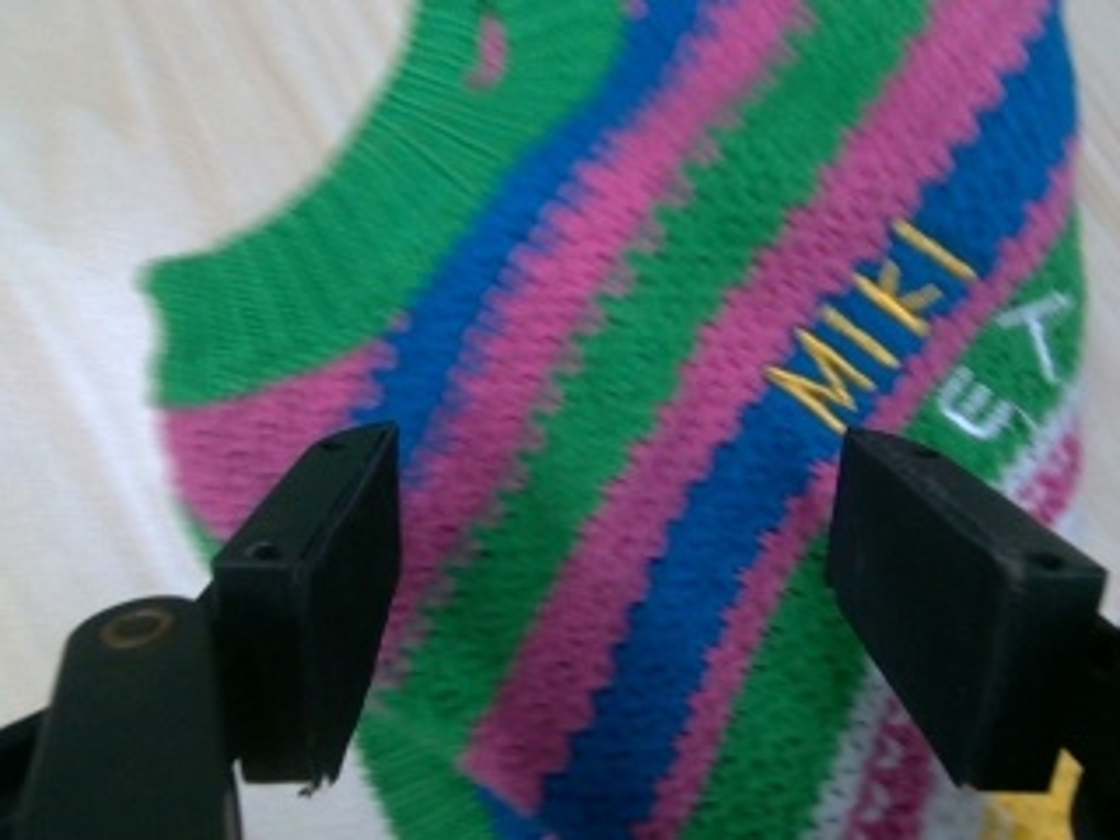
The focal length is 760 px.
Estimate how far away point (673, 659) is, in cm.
12.6
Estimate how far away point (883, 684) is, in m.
0.116
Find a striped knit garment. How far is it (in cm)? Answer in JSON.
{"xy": [680, 239], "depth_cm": 13.4}
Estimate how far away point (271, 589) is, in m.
0.066
